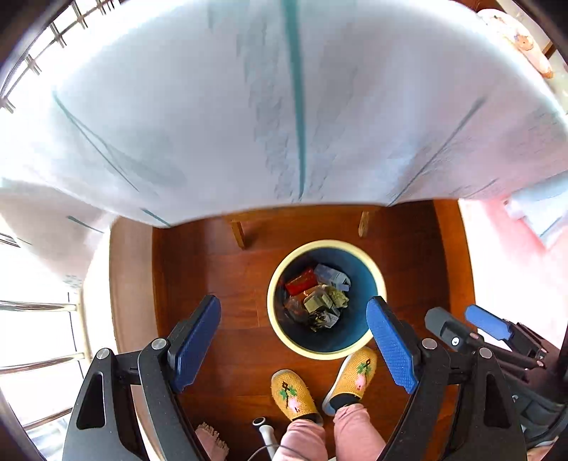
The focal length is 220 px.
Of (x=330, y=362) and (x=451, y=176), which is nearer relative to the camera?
(x=451, y=176)

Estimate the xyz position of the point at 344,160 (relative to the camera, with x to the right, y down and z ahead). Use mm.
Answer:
(30, -46, 115)

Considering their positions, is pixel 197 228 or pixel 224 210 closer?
pixel 224 210

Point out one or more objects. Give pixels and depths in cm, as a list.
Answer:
- small greenish box [316, 303]: 59.5 cm
- wooden floor [220, 277]: 66.4 cm
- round bin [358, 295]: 53.5 cm
- pale blue carton [332, 277]: 59.9 cm
- red packet [301, 282]: 60.7 cm

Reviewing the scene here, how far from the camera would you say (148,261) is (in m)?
0.56

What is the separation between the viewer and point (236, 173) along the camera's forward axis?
0.12m

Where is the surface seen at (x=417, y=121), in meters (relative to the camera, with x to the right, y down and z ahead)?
(0.060, -0.058, 0.080)

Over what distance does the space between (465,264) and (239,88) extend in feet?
2.05

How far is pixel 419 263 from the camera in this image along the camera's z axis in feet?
2.21

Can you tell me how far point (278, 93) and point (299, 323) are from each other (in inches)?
23.37

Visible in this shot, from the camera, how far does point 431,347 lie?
0.07m

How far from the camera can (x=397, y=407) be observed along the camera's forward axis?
1.808ft

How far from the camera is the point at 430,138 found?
0.299 ft

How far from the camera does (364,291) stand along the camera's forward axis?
498 millimetres

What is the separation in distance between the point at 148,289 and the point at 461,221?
2.956 feet

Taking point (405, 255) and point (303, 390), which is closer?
point (303, 390)

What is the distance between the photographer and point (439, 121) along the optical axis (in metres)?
0.08

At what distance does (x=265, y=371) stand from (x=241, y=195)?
64.0 cm
